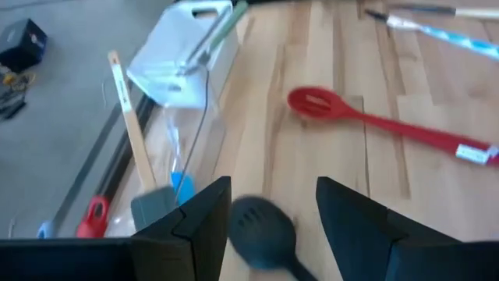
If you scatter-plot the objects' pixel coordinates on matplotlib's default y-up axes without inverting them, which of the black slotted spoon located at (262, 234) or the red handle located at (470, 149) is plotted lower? The red handle
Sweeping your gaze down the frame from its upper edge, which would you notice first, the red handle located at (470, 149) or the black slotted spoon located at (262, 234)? The red handle
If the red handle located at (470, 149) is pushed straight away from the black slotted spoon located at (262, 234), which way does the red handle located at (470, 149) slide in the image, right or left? Right
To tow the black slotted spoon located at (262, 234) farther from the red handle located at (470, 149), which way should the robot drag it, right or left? Left
